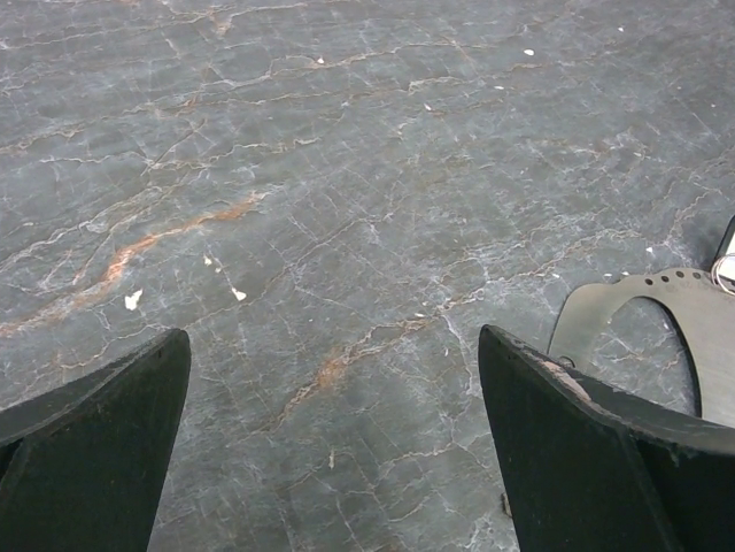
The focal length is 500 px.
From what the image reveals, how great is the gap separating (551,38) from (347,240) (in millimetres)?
259

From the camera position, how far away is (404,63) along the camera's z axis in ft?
1.121

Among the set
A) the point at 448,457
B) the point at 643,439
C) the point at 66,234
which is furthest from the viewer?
the point at 66,234

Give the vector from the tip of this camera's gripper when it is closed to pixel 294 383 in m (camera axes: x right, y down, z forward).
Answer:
(-0.021, 0.027, 0.061)

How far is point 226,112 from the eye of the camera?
0.957ft

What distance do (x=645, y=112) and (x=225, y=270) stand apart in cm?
30.6

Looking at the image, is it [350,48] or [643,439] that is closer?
[643,439]

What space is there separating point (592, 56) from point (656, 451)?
384mm

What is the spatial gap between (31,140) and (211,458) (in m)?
0.201

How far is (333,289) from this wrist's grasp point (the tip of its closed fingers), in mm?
90

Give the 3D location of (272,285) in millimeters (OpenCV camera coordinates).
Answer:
(-45, 5, 233)

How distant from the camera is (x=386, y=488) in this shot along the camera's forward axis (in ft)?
0.635

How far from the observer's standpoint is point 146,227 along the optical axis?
0.787 ft

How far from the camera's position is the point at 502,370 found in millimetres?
132

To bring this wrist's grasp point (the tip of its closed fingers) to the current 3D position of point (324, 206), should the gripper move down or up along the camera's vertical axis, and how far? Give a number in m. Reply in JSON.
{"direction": "up", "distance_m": 0.056}

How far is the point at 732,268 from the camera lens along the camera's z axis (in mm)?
272

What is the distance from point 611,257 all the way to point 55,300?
0.278m

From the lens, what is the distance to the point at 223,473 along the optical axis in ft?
0.611

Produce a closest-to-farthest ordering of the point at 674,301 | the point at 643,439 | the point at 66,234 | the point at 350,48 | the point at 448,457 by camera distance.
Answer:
the point at 643,439
the point at 448,457
the point at 66,234
the point at 674,301
the point at 350,48

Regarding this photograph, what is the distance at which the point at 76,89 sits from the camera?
0.283 meters

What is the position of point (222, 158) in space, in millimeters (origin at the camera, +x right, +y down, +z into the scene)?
(-81, -65, 272)

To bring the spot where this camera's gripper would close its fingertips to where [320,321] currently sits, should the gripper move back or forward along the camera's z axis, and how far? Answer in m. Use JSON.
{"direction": "forward", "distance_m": 0.079}

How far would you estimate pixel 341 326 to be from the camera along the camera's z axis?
0.228 meters

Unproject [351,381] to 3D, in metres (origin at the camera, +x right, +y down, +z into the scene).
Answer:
(-0.007, 0.045, 0.214)

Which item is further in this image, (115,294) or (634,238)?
(634,238)

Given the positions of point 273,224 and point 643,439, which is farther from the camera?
point 273,224

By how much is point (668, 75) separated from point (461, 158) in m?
0.204
